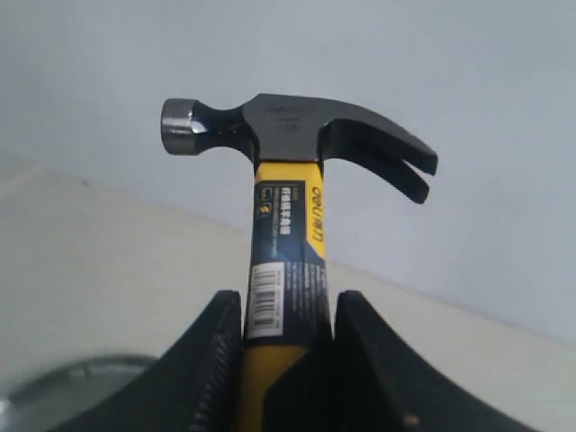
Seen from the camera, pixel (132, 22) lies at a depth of 19in.
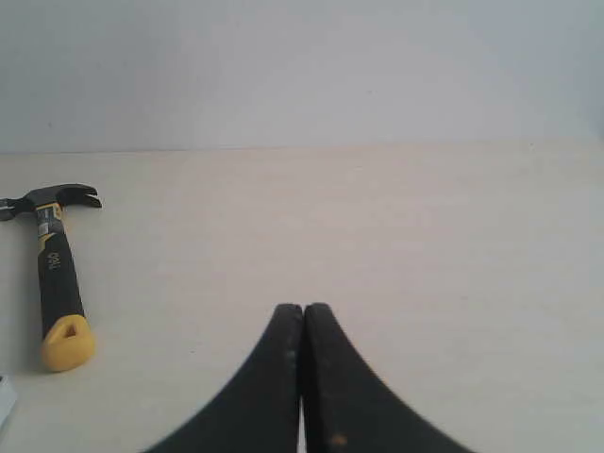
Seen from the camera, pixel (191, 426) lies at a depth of 3in.
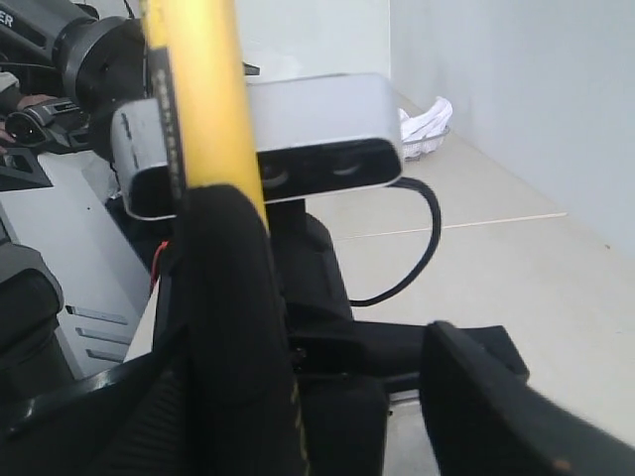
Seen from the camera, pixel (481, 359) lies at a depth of 4in.
